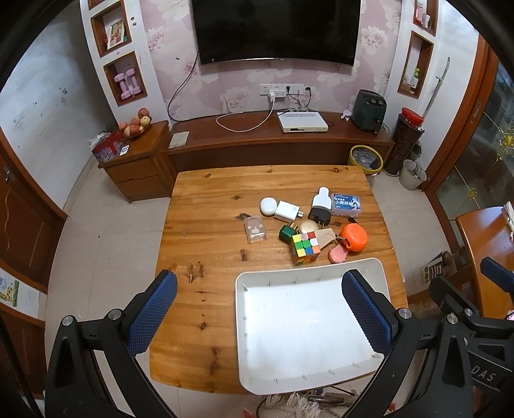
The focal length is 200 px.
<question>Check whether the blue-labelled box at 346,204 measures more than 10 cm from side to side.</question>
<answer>No.</answer>
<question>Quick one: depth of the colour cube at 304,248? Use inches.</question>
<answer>16.5 in.</answer>
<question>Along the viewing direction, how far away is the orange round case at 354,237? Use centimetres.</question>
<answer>43.3 cm.</answer>
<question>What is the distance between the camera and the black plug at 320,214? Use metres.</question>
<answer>0.502 m.</answer>
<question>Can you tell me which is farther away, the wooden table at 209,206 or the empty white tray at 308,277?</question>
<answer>The wooden table.</answer>
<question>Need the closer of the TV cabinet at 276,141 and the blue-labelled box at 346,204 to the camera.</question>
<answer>The blue-labelled box.</answer>
